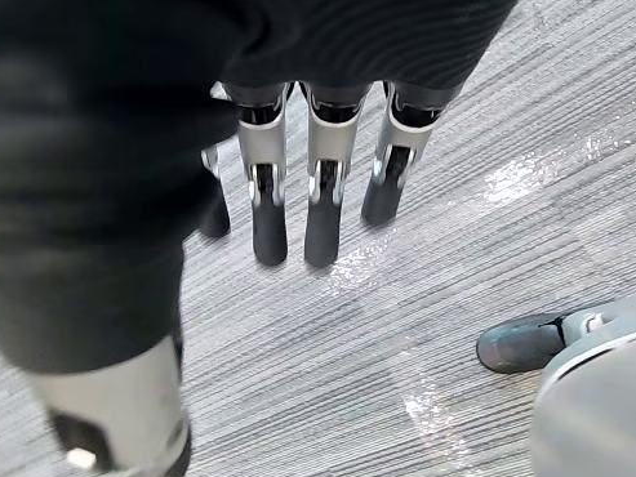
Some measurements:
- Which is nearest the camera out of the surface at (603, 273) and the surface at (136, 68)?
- the surface at (136, 68)
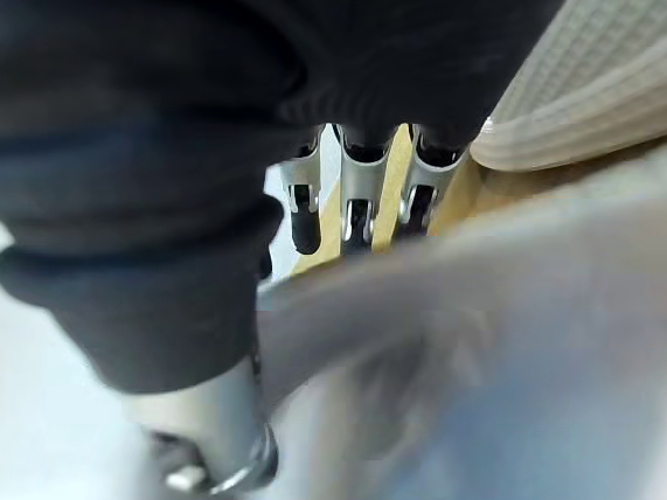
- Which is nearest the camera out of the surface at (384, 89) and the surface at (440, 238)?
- the surface at (384, 89)
